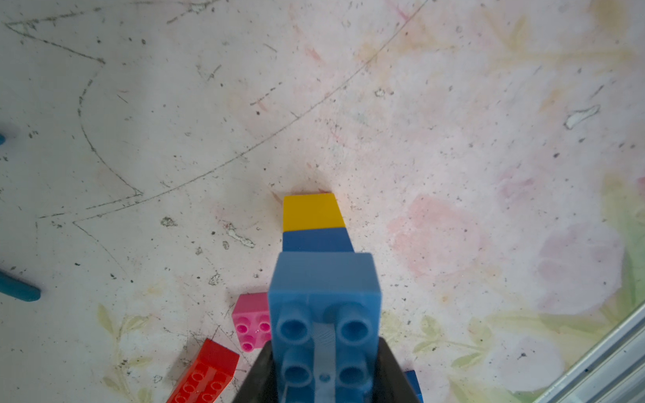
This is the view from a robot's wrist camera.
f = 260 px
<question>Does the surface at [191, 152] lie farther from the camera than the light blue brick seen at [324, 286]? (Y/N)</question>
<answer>Y</answer>
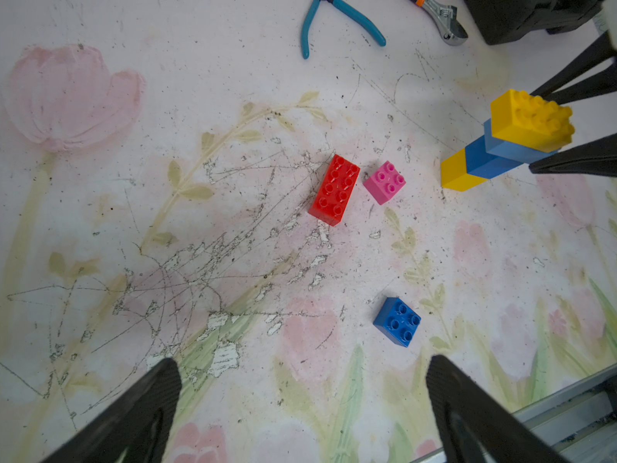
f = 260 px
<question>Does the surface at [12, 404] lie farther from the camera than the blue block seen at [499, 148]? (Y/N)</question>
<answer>N</answer>
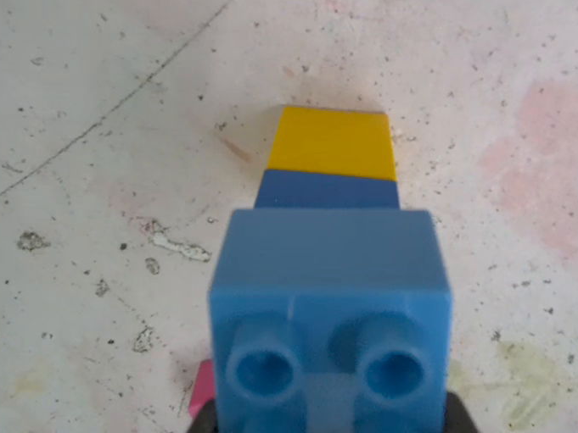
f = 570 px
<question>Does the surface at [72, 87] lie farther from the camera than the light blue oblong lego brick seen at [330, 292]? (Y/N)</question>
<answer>Y</answer>
